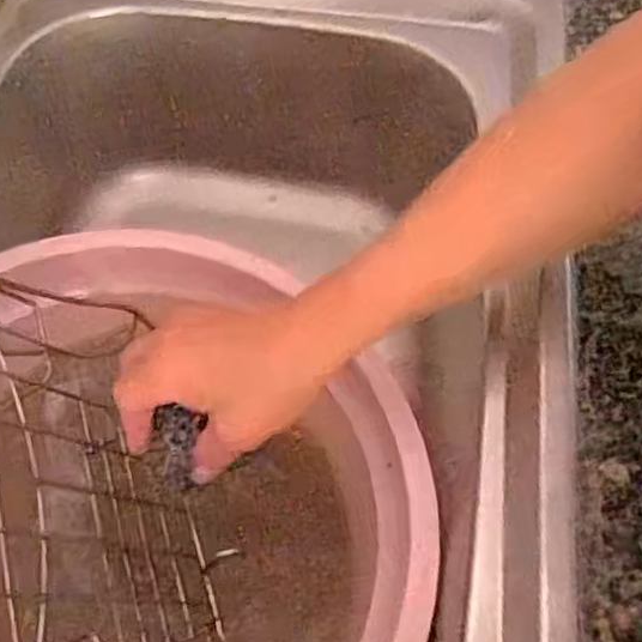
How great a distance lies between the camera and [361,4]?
0.507m

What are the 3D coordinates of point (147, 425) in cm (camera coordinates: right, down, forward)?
(-9.0, 5.4, 38.8)

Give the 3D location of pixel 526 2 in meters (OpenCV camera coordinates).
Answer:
(0.128, -0.201, 0.505)

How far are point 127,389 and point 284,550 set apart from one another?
0.471 feet

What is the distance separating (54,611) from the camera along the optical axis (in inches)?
16.54

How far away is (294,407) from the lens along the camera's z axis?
0.355 m

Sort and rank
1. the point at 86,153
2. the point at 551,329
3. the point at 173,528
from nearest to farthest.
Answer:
the point at 551,329 → the point at 173,528 → the point at 86,153

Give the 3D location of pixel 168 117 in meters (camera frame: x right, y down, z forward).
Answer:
(-0.117, -0.153, 0.579)

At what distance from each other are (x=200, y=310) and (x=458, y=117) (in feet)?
0.705

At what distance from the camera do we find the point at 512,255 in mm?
340

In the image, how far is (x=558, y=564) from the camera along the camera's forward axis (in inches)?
12.63

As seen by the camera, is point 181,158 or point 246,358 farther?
point 181,158

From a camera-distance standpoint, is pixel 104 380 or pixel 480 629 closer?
pixel 480 629

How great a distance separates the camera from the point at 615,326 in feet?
1.252

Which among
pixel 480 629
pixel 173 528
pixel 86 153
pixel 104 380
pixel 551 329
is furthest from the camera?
pixel 86 153

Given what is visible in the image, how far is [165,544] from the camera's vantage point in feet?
1.438

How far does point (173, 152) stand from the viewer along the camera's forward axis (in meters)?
0.594

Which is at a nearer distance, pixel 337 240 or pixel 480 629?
pixel 480 629

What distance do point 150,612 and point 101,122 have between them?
0.350 meters

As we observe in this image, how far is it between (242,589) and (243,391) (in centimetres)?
14.4

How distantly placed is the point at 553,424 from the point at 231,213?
13.68 inches

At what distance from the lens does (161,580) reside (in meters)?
0.430

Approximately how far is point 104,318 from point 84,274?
0.033 metres
